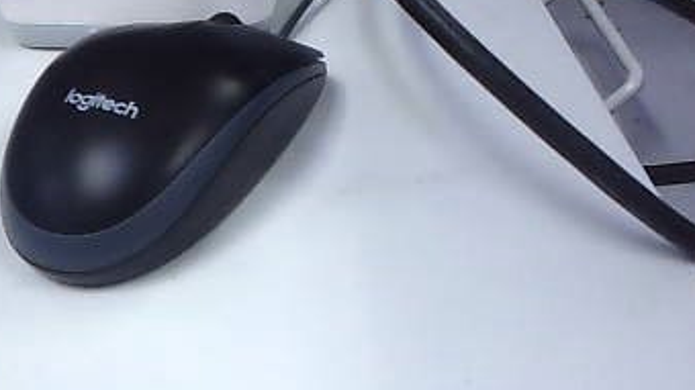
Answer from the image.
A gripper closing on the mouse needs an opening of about 2.3 inches.
